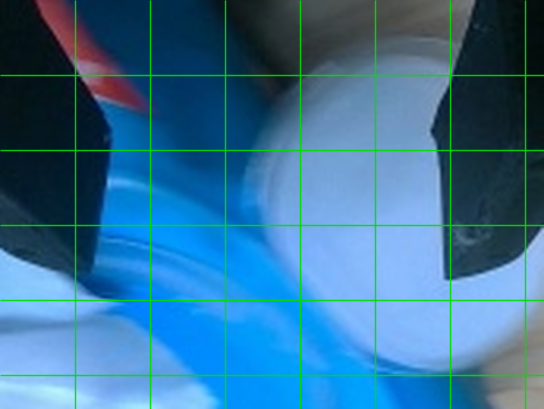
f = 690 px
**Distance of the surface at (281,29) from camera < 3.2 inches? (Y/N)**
N

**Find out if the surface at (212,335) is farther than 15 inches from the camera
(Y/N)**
N

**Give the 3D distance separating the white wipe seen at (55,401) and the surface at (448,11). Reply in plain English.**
That's roughly 5.6 inches.

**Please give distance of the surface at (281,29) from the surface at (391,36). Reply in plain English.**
I get 1.2 inches.

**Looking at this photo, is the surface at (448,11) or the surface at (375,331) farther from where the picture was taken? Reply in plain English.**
It would be the surface at (448,11).

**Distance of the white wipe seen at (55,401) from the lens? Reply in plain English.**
6.4 inches, roughly.

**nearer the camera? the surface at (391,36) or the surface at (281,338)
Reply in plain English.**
The surface at (281,338), by the look of it.

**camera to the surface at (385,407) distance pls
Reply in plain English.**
Its depth is about 6.8 inches.

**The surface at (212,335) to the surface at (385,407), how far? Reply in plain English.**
Straight line: 1.9 inches.

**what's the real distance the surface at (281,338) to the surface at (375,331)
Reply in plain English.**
Best guess: 0.9 inches.

